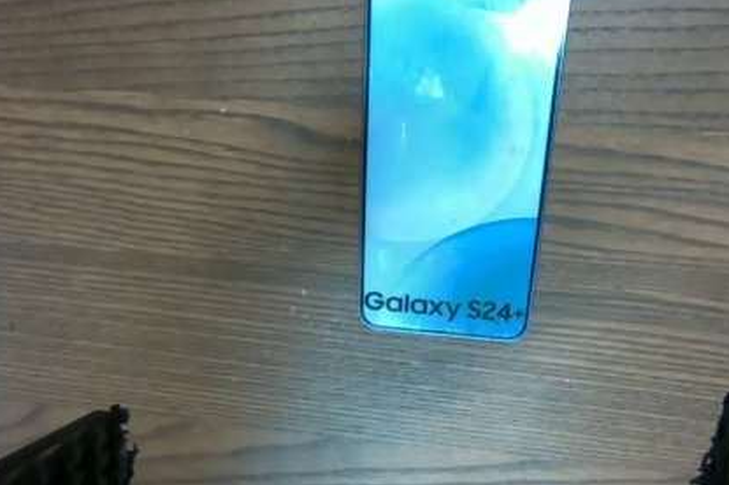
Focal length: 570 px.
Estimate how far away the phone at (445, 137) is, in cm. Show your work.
Actual span ~ 7.2 cm
Endpoints: (366, 133), (549, 144)
Span in the image = sqrt((549 - 366)**2 + (144 - 133)**2) = 183 px
Depth = focal length * actual span / span in the image = 570 * 7.2 / 183 = 22.4 cm
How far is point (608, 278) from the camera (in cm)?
24.9
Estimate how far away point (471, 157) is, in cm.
22.9
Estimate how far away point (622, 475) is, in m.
0.280
